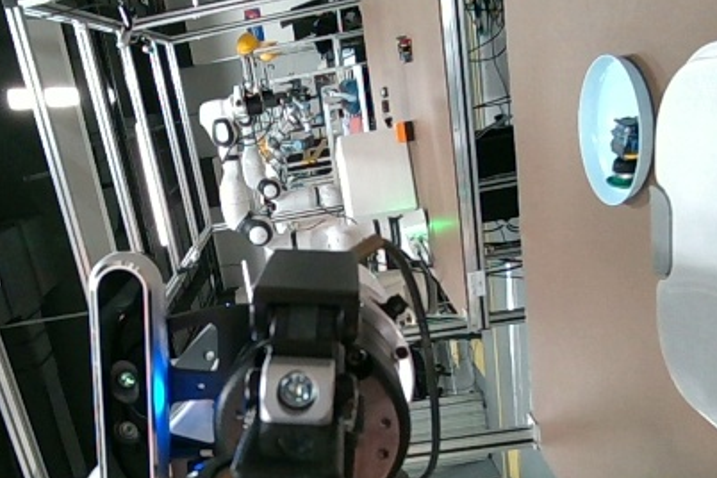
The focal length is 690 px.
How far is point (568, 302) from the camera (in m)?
1.182
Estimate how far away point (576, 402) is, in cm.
120.6
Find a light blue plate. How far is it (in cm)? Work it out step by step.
Position in the image: (614, 91)
Edge pixels: (616, 57), (616, 204)
Size in the image = 204 - 57 = 147 px
Physical size ≈ 17.6 cm
Depth = focal length × physical size / size in the image = 690 × 17.6 / 147 = 82.6 cm
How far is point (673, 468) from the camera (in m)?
0.862
